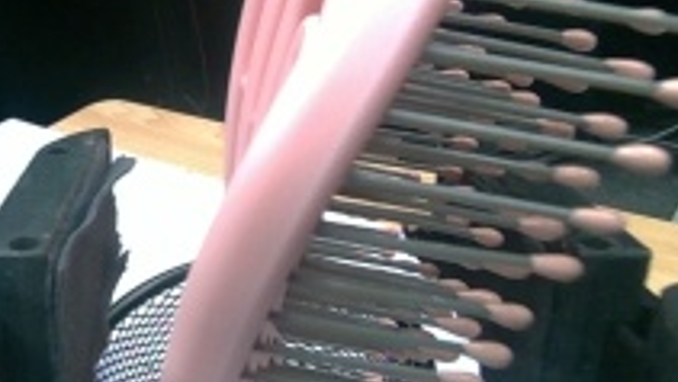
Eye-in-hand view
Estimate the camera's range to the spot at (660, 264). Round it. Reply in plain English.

Its depth is about 39 cm.

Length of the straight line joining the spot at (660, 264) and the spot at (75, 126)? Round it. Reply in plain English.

roughly 43 cm

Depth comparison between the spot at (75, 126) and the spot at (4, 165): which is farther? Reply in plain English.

The spot at (75, 126) is further away.

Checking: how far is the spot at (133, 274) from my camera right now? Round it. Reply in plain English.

About 36 cm from the camera.

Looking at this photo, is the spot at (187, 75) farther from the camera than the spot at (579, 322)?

Yes

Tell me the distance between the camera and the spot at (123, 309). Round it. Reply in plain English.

It's roughly 19 cm from the lens.

